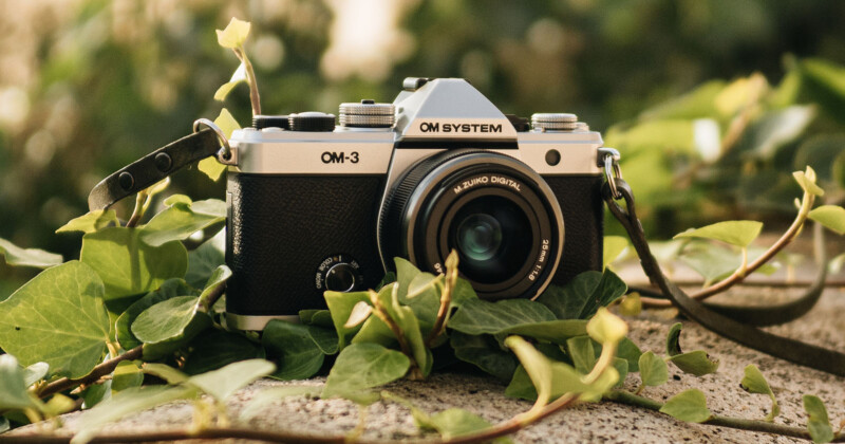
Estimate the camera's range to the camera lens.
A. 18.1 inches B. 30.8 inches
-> A
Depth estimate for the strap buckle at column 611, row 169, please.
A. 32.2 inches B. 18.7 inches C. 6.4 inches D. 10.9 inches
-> B
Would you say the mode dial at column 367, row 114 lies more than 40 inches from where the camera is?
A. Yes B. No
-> B
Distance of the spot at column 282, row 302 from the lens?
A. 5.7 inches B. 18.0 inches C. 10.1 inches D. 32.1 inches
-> B
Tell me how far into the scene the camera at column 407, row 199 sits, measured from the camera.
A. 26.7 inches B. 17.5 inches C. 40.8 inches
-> B
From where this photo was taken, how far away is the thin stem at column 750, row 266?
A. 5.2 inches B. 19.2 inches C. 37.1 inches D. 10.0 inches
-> B
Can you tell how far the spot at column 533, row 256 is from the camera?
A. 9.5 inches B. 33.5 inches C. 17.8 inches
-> C
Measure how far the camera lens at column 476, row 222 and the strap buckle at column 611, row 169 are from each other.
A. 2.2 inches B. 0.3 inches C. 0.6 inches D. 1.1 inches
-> A
